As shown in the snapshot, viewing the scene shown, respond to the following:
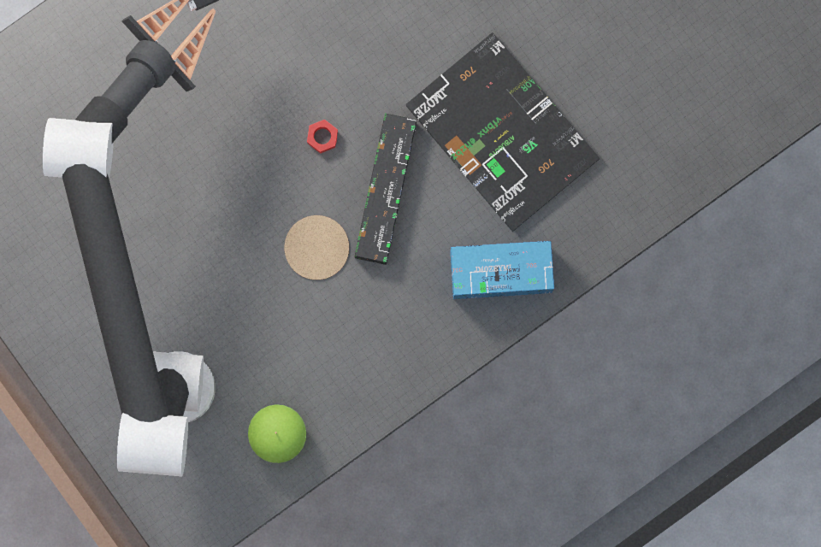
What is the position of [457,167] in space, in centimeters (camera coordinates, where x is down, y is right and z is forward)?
(-14.4, 6.4, 413.7)

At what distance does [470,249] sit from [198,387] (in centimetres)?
42.2

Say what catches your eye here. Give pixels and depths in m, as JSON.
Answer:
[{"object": "box", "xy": [385, 189], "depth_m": 4.100}, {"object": "nut", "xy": [326, 126], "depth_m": 4.122}]

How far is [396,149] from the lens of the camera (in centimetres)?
410.4

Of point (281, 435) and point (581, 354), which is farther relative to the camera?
point (581, 354)

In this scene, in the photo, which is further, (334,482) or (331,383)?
(334,482)

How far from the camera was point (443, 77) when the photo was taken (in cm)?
413.4

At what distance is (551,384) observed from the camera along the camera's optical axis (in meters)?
4.940

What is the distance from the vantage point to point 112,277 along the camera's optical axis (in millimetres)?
3756

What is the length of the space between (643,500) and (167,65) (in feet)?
3.383

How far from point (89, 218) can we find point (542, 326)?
133.6cm

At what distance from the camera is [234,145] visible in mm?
4140

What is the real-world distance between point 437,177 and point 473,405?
34.35 inches

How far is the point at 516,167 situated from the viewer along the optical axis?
412.4 centimetres

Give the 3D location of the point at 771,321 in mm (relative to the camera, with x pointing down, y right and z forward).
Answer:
(78, 586, 4950)

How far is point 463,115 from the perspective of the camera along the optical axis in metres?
4.130

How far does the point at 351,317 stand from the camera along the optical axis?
412.0 cm
